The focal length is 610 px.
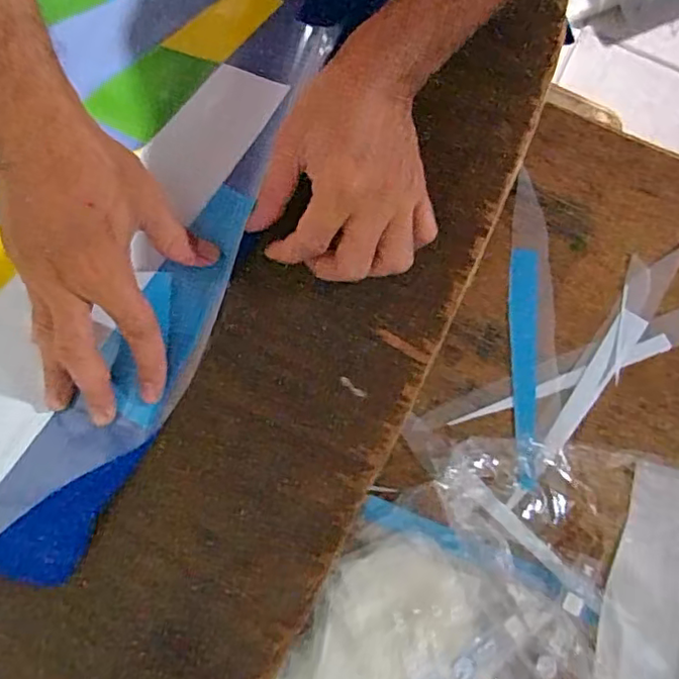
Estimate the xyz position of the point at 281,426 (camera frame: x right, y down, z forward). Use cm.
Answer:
(-3.6, 5.0, 39.0)

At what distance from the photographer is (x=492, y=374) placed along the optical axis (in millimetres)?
422

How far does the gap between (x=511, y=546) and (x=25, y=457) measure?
0.31 metres

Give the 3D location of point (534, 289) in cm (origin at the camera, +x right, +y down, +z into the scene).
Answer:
(13.8, -3.8, 42.7)

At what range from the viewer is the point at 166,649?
1.255ft

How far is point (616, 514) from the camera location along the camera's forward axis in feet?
1.30

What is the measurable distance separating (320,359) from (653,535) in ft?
0.75

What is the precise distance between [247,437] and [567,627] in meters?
0.22

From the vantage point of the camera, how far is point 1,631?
15.15 inches

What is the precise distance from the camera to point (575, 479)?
400 mm

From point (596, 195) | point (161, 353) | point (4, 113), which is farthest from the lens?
point (596, 195)

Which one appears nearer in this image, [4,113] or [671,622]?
[4,113]

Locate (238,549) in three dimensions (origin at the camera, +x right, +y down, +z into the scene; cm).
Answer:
(-5.9, 11.8, 38.5)

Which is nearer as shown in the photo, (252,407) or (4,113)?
(4,113)

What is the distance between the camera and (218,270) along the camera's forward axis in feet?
1.29

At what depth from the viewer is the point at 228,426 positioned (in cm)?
39.2

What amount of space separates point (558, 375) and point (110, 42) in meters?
0.40

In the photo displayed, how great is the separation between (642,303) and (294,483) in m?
0.26

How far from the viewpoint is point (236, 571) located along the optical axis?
384mm

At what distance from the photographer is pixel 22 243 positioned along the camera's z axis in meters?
0.32

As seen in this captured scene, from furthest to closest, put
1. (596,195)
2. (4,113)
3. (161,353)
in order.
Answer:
(596,195) → (161,353) → (4,113)

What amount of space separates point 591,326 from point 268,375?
8.74 inches
